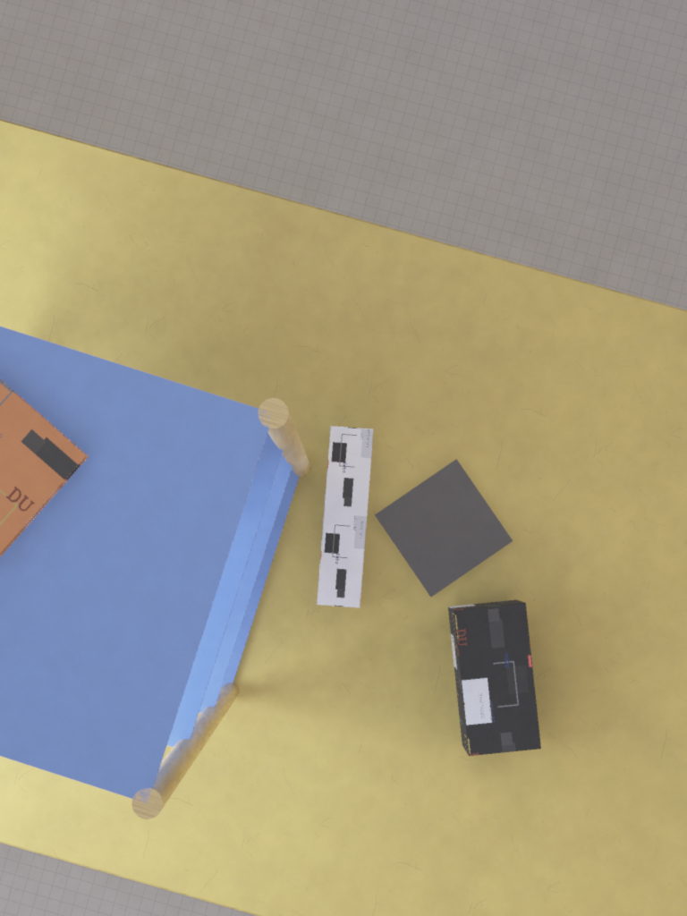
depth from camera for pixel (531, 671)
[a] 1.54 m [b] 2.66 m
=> [a]
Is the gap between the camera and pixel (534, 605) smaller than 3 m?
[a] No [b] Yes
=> [b]
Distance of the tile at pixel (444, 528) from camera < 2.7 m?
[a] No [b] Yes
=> [b]
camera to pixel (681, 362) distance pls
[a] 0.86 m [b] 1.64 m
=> [b]
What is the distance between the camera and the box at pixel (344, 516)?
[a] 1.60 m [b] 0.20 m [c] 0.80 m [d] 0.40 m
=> [a]
